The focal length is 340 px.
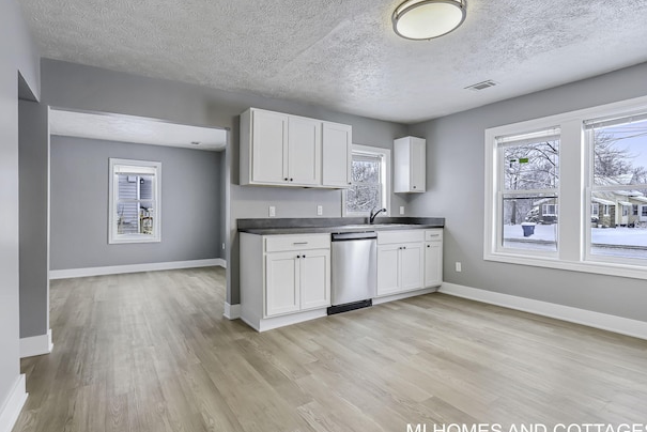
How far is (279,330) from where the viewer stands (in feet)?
11.0

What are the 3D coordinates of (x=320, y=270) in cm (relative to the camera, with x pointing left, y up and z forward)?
(3, -58, 368)

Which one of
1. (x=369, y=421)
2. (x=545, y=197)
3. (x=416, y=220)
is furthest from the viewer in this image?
(x=416, y=220)

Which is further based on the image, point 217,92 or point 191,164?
point 191,164

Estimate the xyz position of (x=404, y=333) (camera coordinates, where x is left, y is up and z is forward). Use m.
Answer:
(-0.77, -1.11, 3.27)

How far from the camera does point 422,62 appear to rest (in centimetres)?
306

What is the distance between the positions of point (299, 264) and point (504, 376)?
1.99m

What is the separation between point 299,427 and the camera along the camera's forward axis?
1851mm

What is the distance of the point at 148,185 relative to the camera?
6.85 metres

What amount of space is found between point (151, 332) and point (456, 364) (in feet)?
9.09

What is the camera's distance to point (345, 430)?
1.82 meters

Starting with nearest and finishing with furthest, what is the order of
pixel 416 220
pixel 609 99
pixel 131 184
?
pixel 609 99 → pixel 416 220 → pixel 131 184

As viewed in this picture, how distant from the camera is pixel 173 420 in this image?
1.91 m

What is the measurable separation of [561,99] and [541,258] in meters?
1.72

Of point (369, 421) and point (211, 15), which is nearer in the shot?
point (369, 421)

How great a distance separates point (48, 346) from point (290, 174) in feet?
8.74

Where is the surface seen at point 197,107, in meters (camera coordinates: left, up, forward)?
(1.33, 1.15, 3.61)

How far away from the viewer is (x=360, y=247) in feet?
13.0

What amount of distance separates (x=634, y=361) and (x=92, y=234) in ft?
24.6

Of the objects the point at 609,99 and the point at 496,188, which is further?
the point at 496,188

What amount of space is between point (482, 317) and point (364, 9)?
3.24m

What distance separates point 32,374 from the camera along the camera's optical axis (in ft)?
8.03

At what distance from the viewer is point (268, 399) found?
2.13m
